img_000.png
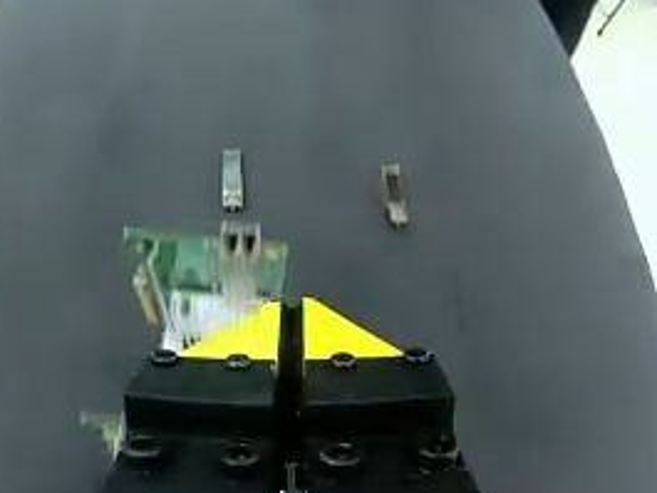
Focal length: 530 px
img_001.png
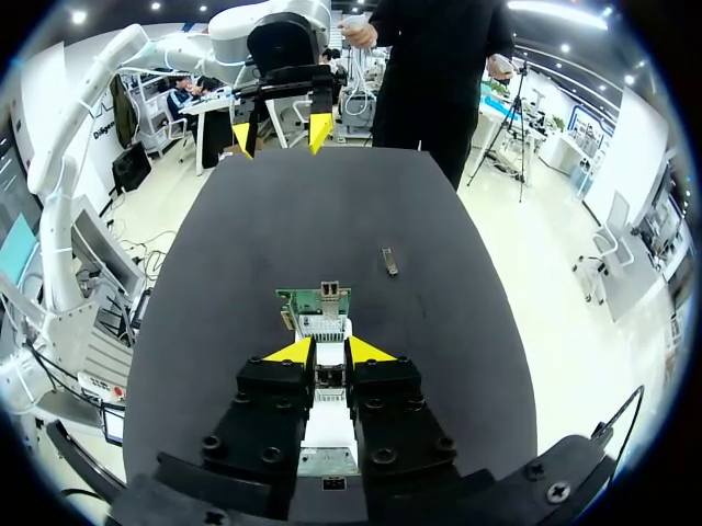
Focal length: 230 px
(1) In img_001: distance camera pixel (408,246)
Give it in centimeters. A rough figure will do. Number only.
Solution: 41
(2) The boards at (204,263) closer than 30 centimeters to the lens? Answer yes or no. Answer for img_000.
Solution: yes
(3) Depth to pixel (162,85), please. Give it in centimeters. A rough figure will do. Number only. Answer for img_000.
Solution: 43
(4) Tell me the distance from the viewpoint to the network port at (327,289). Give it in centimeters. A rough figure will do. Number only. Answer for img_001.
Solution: 18
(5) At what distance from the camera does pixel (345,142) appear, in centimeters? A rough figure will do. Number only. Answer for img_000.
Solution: 42
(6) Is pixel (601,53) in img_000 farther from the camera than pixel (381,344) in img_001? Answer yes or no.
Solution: yes
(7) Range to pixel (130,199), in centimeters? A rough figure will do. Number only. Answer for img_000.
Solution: 37
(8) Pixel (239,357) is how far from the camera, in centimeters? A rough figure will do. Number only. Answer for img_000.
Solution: 10
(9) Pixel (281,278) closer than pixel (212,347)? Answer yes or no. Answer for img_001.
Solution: no
